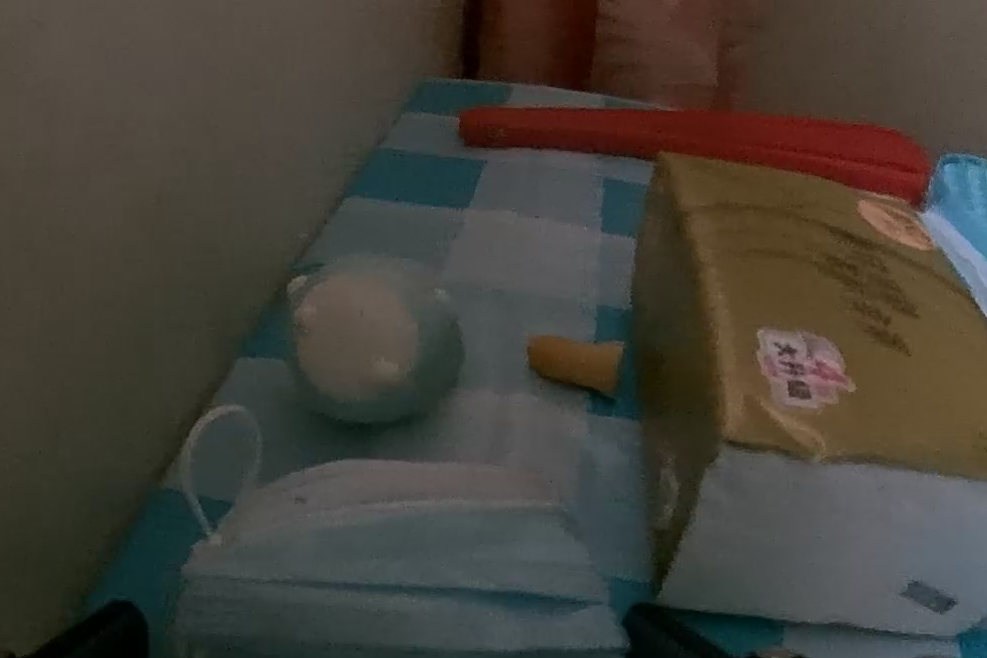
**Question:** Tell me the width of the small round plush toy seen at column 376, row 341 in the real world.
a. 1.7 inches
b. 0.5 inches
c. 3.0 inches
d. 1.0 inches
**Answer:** a

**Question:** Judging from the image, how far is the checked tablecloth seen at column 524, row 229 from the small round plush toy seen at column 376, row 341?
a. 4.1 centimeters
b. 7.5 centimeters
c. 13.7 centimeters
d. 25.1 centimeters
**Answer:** c

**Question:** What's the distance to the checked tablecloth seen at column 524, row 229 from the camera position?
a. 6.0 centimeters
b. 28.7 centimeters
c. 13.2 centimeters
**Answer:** b

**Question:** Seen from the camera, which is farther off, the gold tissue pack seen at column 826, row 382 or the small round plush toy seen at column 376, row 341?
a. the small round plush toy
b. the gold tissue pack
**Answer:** a

